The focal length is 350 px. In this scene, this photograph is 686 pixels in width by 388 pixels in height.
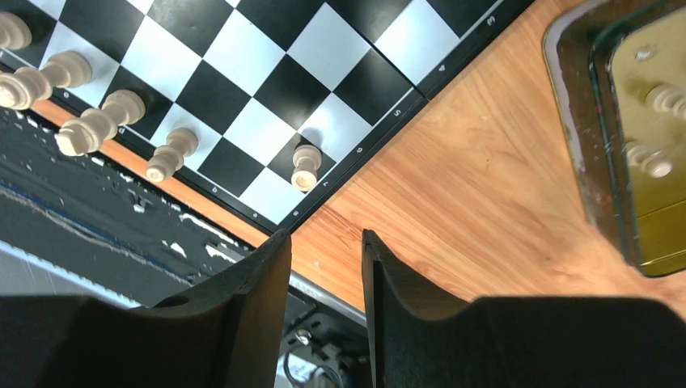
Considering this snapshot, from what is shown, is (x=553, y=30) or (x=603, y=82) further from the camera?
(x=553, y=30)

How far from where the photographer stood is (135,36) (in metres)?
0.18

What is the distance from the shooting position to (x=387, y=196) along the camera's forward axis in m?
0.25

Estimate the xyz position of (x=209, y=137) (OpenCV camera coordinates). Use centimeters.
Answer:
(-7.8, -3.3, 20.6)

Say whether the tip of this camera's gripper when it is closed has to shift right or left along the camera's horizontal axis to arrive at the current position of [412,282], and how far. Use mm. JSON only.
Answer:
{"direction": "right", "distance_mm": 24}

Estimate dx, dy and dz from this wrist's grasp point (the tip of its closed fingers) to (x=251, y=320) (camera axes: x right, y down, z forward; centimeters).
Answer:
(-1.4, 1.0, -7.0)

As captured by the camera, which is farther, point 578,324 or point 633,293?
point 633,293

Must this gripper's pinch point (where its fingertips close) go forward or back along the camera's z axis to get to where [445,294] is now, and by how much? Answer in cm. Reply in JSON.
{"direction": "back", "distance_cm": 7.0}

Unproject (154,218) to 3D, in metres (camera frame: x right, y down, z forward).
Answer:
(-0.140, 0.020, 0.260)

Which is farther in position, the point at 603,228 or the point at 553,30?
the point at 603,228

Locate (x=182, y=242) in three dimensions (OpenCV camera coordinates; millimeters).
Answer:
(-124, 40, 273)

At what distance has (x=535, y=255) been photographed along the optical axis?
0.931ft

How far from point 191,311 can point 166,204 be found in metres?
0.22

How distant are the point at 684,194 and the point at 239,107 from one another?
0.31 meters

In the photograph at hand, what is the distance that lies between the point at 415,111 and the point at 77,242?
27.0cm

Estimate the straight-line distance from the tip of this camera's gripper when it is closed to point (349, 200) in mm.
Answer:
105

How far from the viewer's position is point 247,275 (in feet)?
0.30

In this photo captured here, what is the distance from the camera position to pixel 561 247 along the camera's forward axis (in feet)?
0.92

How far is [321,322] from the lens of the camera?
12.90 inches

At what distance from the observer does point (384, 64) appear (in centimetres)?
18.5

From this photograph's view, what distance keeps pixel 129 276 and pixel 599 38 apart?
0.35 m

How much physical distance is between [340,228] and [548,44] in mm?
175

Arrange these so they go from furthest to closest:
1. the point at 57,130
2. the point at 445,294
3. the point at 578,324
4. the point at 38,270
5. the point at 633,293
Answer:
the point at 633,293, the point at 38,270, the point at 57,130, the point at 445,294, the point at 578,324

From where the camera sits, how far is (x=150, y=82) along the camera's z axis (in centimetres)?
18.8

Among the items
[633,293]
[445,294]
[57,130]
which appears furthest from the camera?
[633,293]

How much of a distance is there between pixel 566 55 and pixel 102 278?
14.31 inches

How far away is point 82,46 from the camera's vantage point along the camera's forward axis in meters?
0.18
